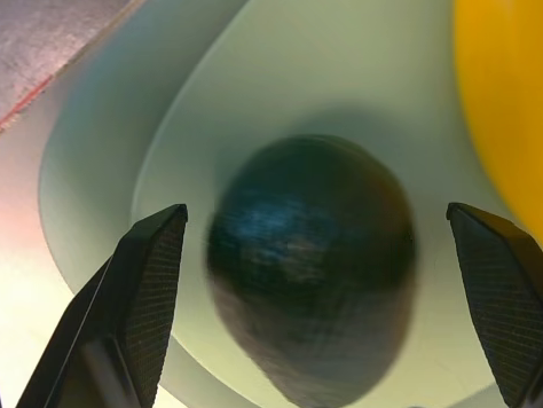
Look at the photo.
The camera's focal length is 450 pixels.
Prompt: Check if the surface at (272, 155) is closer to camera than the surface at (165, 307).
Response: No

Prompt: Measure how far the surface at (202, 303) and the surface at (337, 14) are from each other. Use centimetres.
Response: 10.7 cm

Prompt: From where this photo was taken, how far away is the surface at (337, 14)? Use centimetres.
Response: 13.6 cm

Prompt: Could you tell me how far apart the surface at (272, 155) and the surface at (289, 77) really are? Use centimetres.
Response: 2.5 cm

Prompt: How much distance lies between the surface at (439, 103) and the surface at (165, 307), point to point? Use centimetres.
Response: 10.6 cm

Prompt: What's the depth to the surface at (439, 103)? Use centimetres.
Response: 14.6 cm

